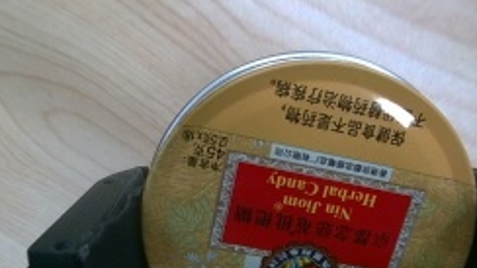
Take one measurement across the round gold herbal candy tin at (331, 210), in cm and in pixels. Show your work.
True size ≈ 5.9 cm
Opposite edges: (143, 210), (474, 210)
Size in the image = 474 - 143 = 331 px
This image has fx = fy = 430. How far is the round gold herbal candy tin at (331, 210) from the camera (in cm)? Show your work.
Distance = focal length · true size / size in the image = 430 · 5.9 / 331 = 7.7 cm
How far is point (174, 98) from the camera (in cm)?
14.7
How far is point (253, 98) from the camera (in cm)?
6.9
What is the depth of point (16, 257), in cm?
15.4
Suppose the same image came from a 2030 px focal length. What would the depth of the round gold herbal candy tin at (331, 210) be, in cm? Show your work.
Distance = focal length · true size / size in the image = 2030 · 5.9 / 331 = 36.2 cm
